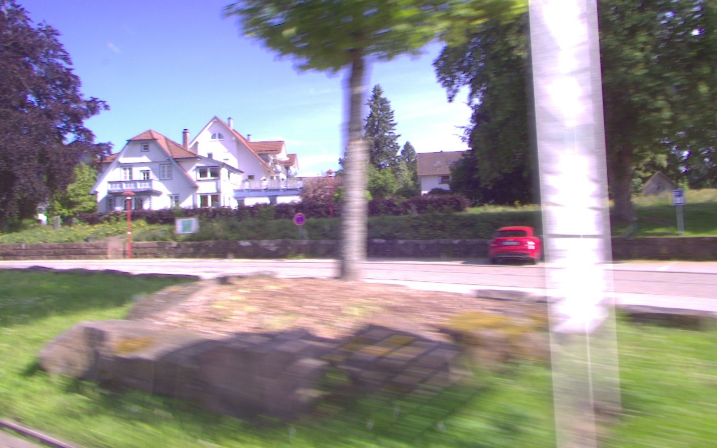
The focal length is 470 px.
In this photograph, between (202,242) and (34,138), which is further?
(34,138)

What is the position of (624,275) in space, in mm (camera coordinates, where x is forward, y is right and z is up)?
(13628, 7920, -1471)

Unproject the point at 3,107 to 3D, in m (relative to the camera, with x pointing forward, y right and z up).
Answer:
(30.03, -22.19, 6.99)

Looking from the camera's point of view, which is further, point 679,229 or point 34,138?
point 34,138

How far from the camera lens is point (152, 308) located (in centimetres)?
528

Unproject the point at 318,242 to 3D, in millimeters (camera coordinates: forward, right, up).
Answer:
(25419, -2176, -963)

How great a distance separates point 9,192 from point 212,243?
14228mm

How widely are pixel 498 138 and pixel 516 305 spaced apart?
22.5 meters

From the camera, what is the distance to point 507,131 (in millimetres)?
23401

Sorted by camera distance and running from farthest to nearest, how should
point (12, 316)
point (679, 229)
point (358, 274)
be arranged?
point (679, 229) → point (12, 316) → point (358, 274)

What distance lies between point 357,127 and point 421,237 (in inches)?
749

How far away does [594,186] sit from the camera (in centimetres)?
297

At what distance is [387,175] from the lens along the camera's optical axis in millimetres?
69672

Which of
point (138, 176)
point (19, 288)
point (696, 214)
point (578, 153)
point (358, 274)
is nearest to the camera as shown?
point (578, 153)

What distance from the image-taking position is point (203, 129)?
61.7 m

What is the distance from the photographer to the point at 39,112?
31646 millimetres

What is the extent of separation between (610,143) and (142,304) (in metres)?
22.5

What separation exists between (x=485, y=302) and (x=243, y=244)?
21.3 meters

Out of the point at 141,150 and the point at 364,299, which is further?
the point at 141,150

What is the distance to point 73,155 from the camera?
3189 cm

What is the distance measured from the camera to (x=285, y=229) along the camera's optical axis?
89.3 ft

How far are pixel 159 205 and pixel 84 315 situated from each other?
137 feet

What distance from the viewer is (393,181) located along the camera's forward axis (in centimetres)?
7011
